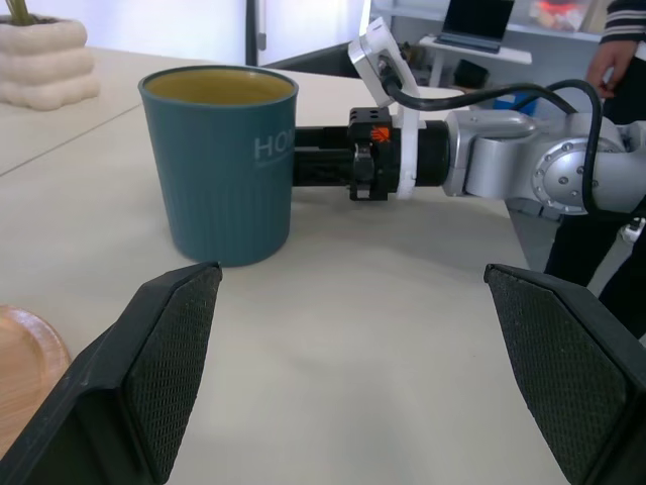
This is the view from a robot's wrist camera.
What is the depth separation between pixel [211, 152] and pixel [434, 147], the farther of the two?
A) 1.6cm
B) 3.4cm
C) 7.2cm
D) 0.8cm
C)
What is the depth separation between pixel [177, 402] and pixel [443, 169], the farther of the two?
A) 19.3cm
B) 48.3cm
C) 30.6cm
A)
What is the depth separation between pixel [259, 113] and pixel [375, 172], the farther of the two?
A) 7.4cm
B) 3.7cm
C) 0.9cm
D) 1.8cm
A)
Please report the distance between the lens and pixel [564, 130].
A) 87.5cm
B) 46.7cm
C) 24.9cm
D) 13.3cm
C)
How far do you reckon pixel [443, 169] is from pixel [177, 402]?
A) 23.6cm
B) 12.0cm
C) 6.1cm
A)
